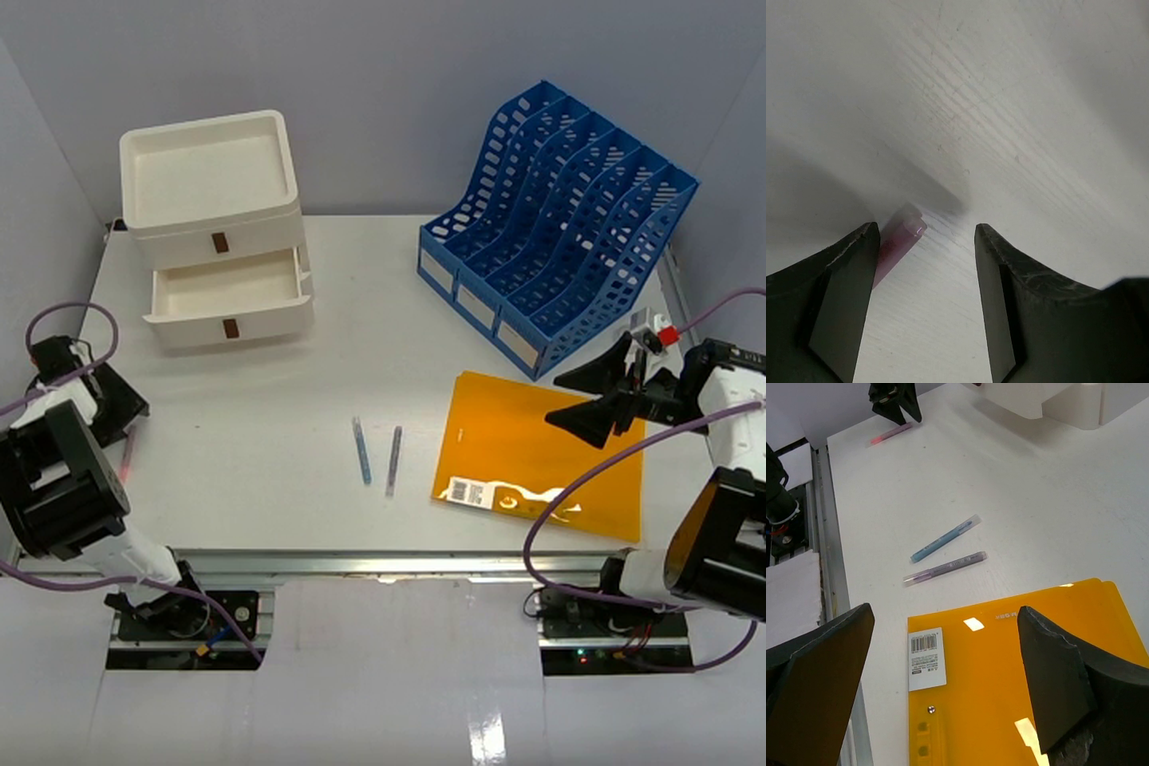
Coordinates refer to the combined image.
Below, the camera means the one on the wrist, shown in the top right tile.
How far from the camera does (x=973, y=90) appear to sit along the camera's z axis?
0.130 meters

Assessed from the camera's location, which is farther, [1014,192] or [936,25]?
[1014,192]

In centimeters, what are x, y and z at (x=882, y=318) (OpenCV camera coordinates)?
(-4.1, 6.9, 16.7)

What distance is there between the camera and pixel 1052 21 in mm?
128

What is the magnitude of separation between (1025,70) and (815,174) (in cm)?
9.7

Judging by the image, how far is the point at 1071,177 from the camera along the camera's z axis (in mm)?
164

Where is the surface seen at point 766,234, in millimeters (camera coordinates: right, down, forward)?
(-82, 18, 129)

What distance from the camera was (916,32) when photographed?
4.50 inches

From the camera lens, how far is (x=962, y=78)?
4.98 inches

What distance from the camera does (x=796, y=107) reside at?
0.112 m

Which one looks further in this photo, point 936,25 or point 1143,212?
point 1143,212

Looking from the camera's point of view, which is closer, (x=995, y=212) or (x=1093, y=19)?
(x=1093, y=19)

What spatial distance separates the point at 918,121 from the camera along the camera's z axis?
128mm

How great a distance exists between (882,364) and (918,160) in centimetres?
12.9

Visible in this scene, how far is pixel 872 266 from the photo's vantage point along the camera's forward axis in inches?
5.36

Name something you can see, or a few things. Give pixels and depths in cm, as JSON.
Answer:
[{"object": "pink pen", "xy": [899, 237], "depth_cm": 14.8}]

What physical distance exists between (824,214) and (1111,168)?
5.72 inches

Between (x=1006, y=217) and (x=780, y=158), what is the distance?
10.8 cm
